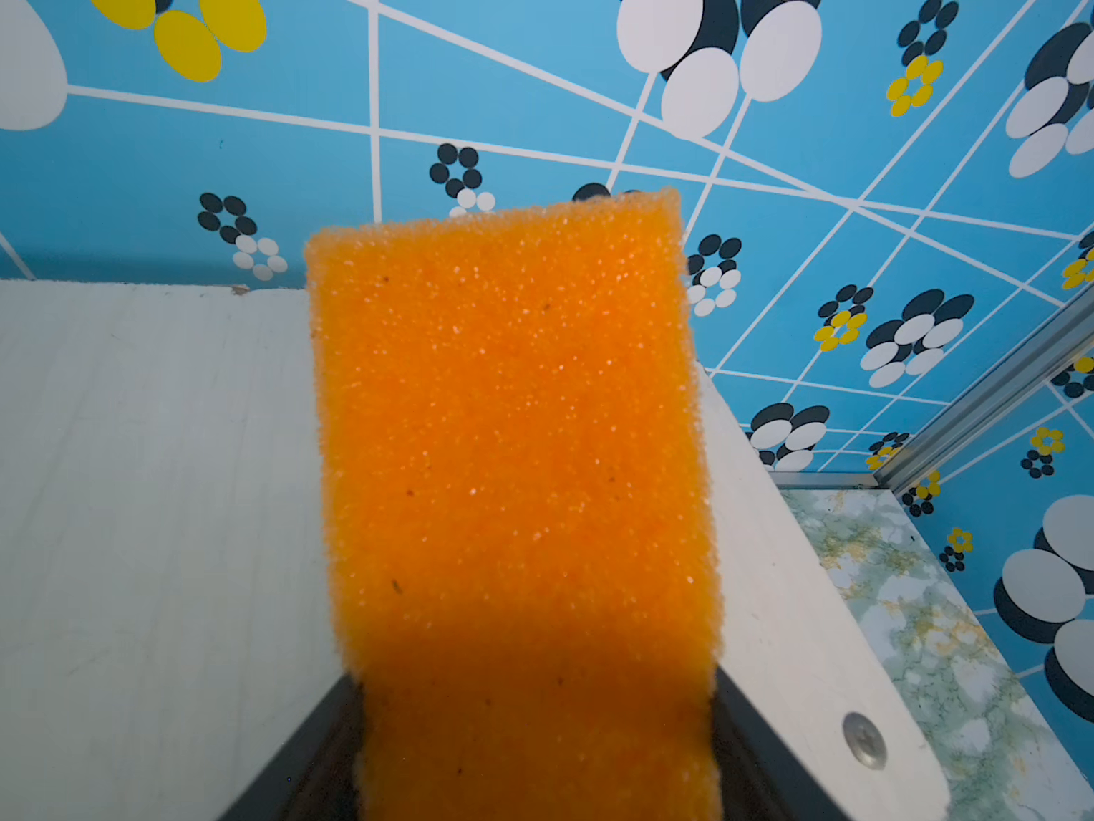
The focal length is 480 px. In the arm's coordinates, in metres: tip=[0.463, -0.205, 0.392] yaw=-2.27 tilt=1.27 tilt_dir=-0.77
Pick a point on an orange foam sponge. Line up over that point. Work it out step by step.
Orange foam sponge: pixel (528, 589)
Going straight down, the gripper lands at: (528, 676)
Gap right in the picture ≈ -0.006 m
Gap up in the picture ≈ 0.005 m
Picture right, in the arm's axes = (cos(yaw), sin(yaw)) = (cos(-2.27), sin(-2.27)) = (-0.644, -0.765)
Picture up, in the arm's axes = (-sin(yaw), cos(yaw)) = (0.765, -0.644)
Move = gap right * picture right + gap up * picture up = -0.006 * (-0.644, -0.765) + 0.005 * (0.765, -0.644) = (0.008, 0.001) m
Target = tip + move = (0.463, -0.205) + (0.008, 0.001) = (0.471, -0.204) m
Length of the move = sqrt(0.008^2 + 0.001^2) = 0.008 m
Already lined up (within 0.02 m)? 0.008 < 0.02, so yes
